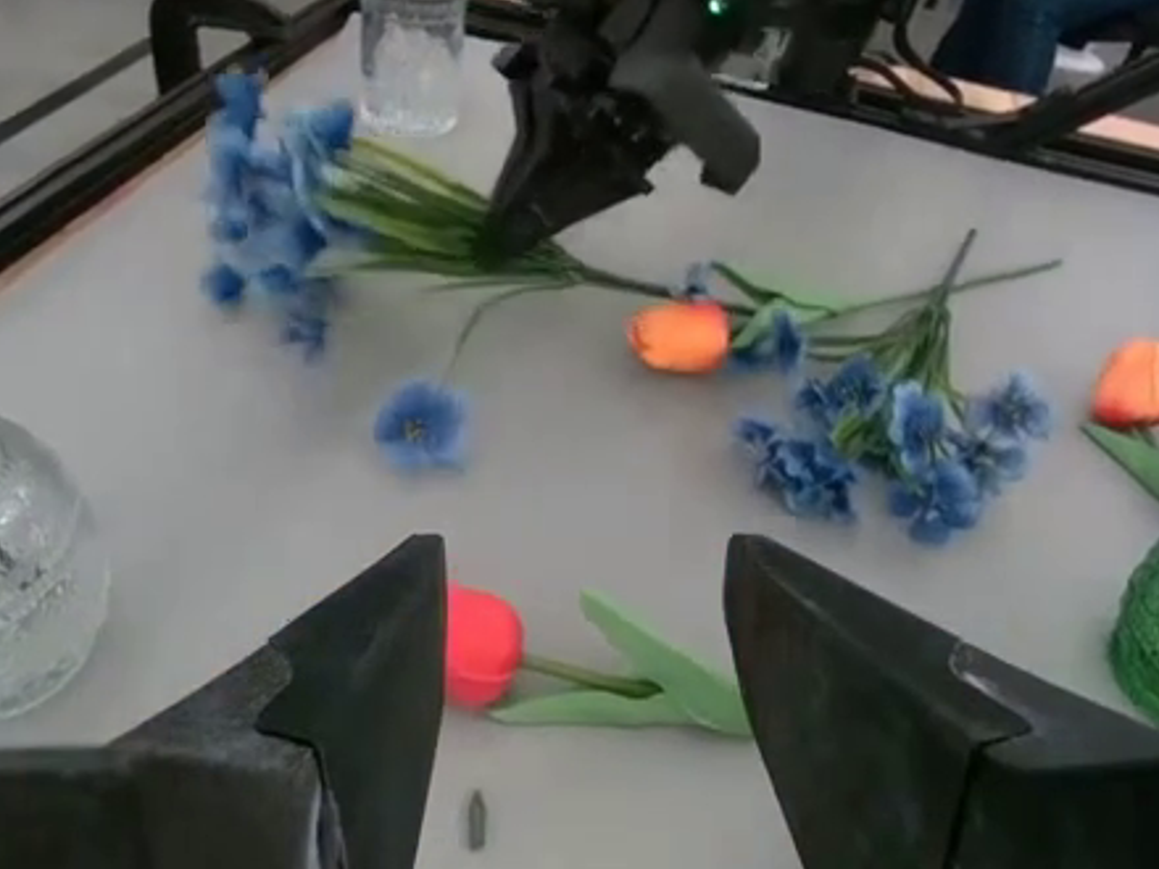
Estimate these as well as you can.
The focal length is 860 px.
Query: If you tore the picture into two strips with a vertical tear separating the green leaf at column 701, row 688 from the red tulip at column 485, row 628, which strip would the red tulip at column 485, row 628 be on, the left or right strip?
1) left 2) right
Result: 1
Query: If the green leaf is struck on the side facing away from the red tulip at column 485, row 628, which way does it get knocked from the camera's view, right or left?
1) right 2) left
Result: 2
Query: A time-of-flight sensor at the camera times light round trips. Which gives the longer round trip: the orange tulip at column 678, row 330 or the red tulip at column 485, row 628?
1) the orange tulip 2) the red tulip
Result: 1
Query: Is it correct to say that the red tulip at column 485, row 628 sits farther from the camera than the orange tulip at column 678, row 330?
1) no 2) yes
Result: 1
